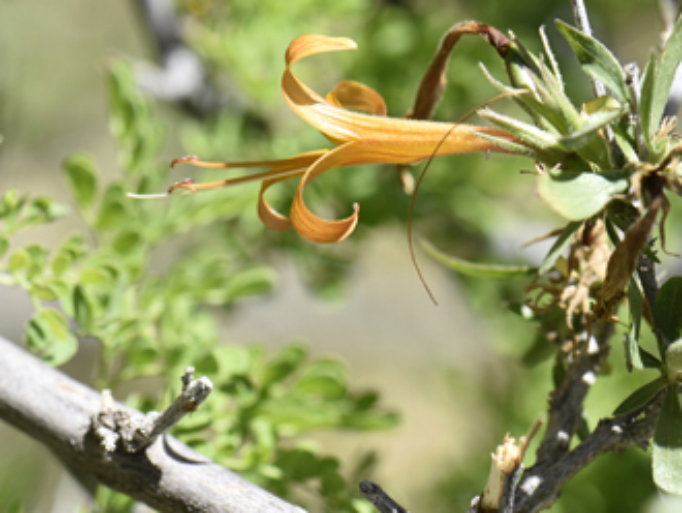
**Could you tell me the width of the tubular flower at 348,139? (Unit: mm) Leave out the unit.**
28

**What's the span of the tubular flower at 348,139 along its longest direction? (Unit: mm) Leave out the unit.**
50

